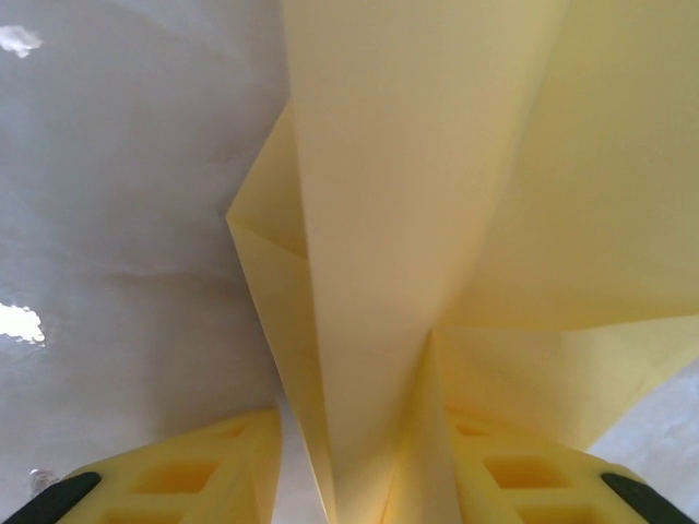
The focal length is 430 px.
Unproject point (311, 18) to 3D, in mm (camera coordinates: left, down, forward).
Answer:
(6, -40, 68)

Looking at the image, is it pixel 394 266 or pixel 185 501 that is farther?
pixel 394 266

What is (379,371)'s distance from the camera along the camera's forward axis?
9.0 centimetres

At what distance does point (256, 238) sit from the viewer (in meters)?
0.076

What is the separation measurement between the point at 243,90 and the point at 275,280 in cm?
3.3

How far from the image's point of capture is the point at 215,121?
6.9 centimetres

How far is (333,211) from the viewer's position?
0.080 m

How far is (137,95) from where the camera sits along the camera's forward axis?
0.210ft

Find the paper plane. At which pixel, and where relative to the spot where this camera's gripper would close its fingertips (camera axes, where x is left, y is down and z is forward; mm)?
(437, 218), offset (-17, -45, -7)

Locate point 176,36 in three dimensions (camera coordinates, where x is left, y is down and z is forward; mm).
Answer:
(26, -34, 63)

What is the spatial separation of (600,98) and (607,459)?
0.421ft

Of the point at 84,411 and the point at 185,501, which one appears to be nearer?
the point at 185,501

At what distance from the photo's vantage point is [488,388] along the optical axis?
0.329 ft

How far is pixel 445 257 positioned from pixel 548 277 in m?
0.028

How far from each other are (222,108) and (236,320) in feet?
0.127

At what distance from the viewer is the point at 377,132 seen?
0.077 m

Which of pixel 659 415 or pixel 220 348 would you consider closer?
pixel 220 348

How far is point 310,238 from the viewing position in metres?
0.080
